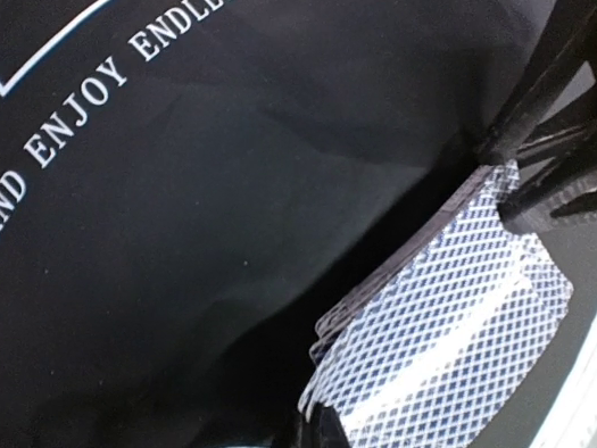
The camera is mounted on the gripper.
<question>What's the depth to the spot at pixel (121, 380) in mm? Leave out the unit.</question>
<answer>85</answer>
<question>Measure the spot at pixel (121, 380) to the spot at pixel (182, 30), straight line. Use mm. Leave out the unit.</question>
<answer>89</answer>
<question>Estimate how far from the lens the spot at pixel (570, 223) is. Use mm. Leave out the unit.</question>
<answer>104</answer>
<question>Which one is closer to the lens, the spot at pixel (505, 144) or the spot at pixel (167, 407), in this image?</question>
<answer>spot at pixel (167, 407)</answer>
